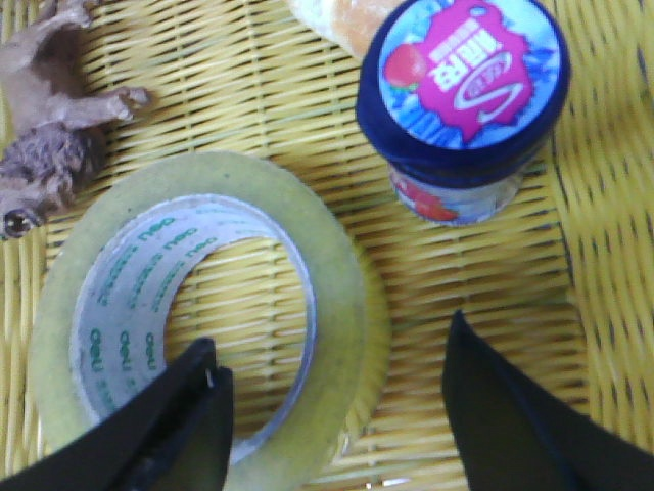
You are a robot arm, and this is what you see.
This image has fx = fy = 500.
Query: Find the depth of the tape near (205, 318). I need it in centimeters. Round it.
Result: 21 cm
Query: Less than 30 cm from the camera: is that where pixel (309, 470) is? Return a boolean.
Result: true
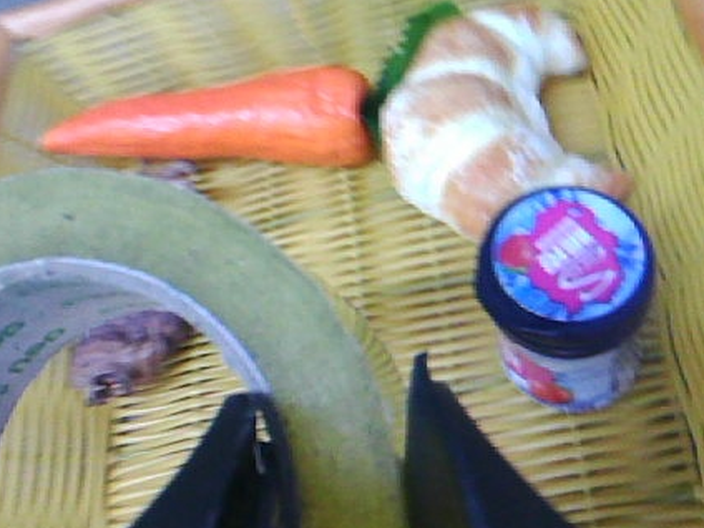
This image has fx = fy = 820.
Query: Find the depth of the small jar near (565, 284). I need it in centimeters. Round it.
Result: 22 cm
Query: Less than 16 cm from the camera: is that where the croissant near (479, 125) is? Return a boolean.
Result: false
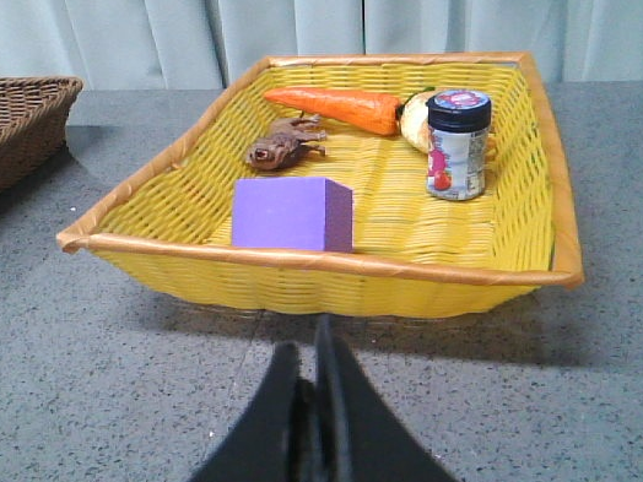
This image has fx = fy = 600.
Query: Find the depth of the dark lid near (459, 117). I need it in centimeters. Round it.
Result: 45 cm
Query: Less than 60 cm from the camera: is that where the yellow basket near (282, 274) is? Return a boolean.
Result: true
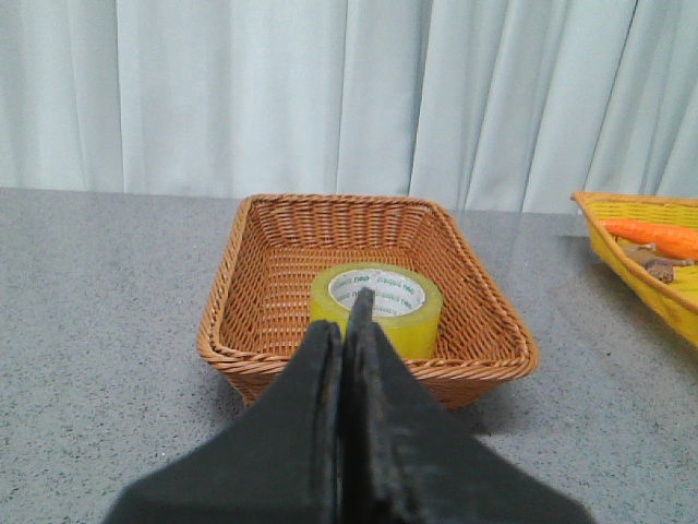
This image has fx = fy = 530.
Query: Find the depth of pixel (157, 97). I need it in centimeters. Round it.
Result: 76 cm
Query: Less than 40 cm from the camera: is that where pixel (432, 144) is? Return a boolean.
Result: false
